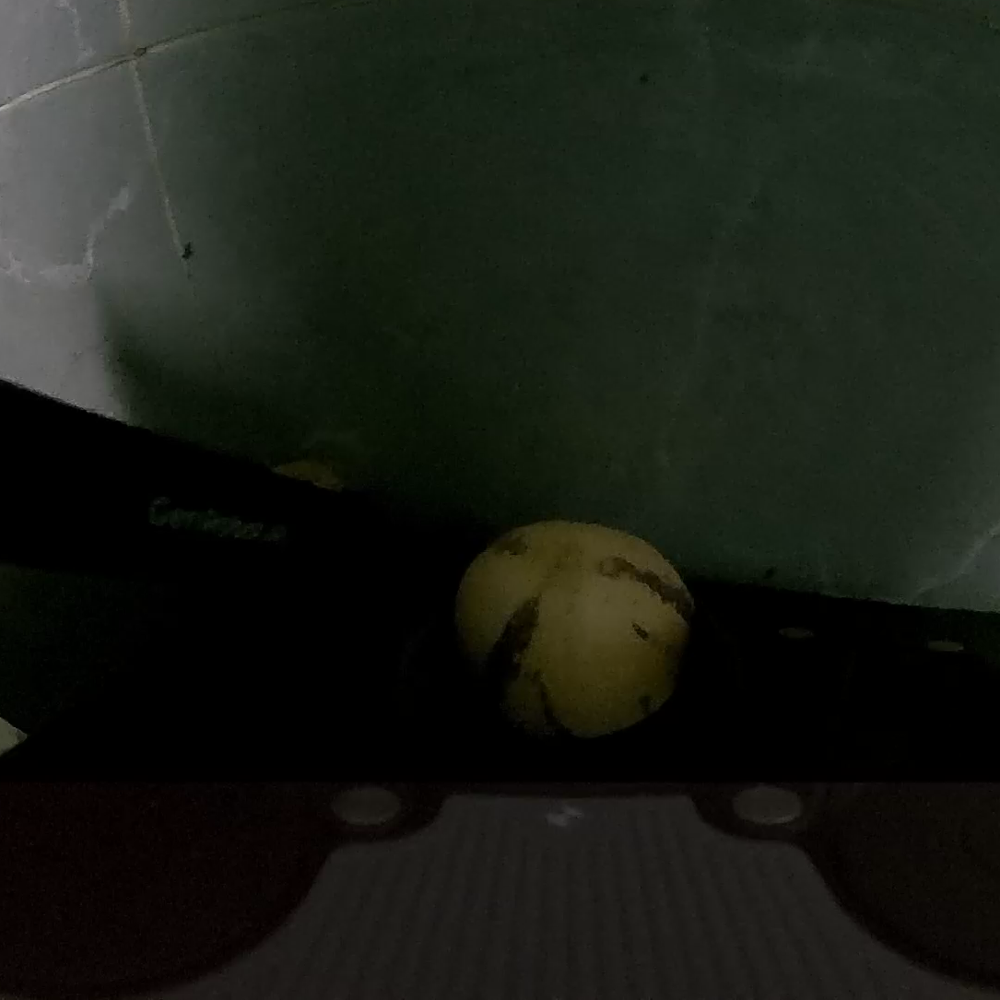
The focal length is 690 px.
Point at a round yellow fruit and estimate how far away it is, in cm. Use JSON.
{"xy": [573, 618], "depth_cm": 11.3}
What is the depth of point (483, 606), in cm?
12.0
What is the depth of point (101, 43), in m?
0.119
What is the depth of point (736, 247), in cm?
12.4
